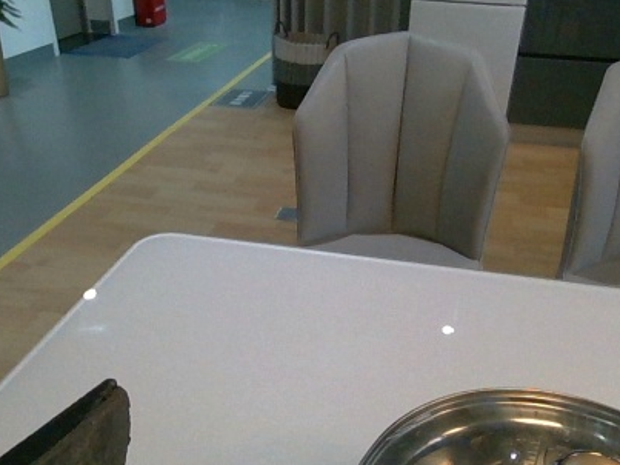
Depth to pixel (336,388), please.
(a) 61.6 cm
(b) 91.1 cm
a
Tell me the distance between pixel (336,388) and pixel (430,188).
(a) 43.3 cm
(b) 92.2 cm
b
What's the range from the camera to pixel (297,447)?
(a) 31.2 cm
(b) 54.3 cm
b
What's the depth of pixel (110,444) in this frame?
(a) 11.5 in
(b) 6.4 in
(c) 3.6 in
c
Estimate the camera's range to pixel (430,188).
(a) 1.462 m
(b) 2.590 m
a
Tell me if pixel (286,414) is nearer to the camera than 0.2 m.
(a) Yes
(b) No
b
